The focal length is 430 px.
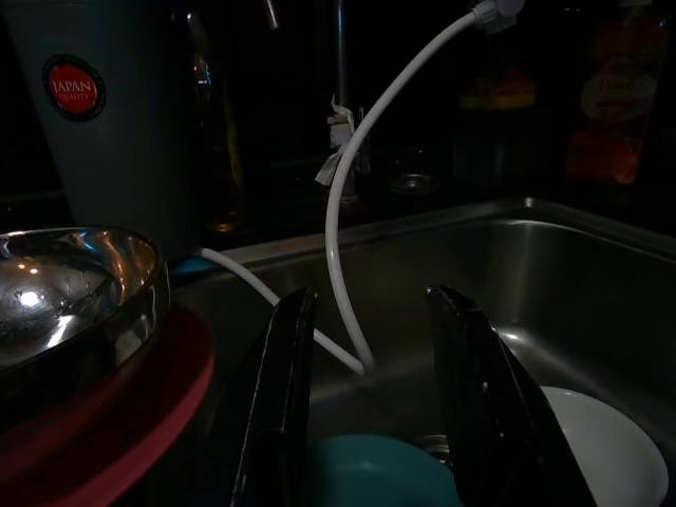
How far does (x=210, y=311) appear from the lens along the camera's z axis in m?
0.435

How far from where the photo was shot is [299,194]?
1.825 ft

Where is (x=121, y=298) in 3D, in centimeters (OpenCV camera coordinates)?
(-12.0, 2.6, 23.3)

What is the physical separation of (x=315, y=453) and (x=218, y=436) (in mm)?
419

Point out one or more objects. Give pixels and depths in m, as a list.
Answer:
- white hose [333,216]: 0.361 m
- teal plate [387,472]: 0.425 m

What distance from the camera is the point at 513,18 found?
41.4cm

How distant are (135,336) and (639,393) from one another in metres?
0.528

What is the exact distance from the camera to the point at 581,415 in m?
0.450

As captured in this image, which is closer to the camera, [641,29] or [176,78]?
[176,78]

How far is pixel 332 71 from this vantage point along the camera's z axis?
20.72 inches

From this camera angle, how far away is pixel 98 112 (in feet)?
1.071

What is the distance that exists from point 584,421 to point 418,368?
0.617ft

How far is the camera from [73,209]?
36.8 centimetres

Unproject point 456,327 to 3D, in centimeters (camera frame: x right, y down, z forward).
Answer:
(2.4, 1.6, 8.8)

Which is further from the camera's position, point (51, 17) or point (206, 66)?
point (206, 66)

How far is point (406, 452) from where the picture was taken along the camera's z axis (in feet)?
1.421

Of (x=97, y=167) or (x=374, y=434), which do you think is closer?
(x=97, y=167)

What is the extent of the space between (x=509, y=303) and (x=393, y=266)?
0.186 m
